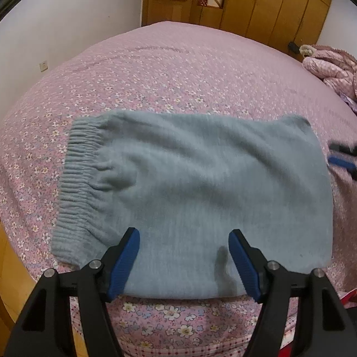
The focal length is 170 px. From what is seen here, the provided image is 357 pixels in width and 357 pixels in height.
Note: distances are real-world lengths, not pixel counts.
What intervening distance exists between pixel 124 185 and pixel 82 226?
4.6 centimetres

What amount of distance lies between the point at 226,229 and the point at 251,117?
0.566ft

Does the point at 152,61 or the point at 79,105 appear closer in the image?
the point at 79,105

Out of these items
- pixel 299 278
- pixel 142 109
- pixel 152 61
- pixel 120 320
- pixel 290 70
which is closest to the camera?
pixel 299 278

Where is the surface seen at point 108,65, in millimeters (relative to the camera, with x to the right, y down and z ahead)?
(-147, -238, 275)

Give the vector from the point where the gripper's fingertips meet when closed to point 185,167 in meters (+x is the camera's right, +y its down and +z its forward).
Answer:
(0.002, -0.051, 0.005)

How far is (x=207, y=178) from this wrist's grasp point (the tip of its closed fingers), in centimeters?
4.6

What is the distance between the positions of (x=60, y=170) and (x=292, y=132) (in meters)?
0.286

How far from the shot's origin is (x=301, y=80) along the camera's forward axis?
452 mm

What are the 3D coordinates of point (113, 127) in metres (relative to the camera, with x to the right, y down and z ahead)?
(-0.061, -0.048, 0.145)

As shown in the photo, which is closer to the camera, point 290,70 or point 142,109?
point 142,109

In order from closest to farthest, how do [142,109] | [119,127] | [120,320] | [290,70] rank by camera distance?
[120,320]
[119,127]
[142,109]
[290,70]

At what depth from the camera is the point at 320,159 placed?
0.163 metres

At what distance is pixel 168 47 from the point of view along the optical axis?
0.367 meters

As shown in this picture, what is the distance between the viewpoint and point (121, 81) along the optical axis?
23.3cm

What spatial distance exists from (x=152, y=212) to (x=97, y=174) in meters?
0.055

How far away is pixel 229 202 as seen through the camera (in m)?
0.128

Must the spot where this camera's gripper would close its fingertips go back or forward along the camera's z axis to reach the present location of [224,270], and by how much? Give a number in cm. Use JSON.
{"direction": "back", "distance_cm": 2.4}

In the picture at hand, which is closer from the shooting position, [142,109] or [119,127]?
[119,127]

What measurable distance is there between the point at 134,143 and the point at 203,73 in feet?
0.749

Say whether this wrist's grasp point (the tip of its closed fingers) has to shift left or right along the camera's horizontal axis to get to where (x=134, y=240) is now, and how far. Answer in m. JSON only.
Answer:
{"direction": "left", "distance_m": 0.032}

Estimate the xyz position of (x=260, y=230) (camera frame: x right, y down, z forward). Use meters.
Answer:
(0.067, 0.042, 0.122)

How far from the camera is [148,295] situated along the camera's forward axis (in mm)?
92

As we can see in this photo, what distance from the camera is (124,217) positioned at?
0.116 metres

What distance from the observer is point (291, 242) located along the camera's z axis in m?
0.118

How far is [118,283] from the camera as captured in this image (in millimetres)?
69

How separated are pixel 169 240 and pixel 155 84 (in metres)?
0.225
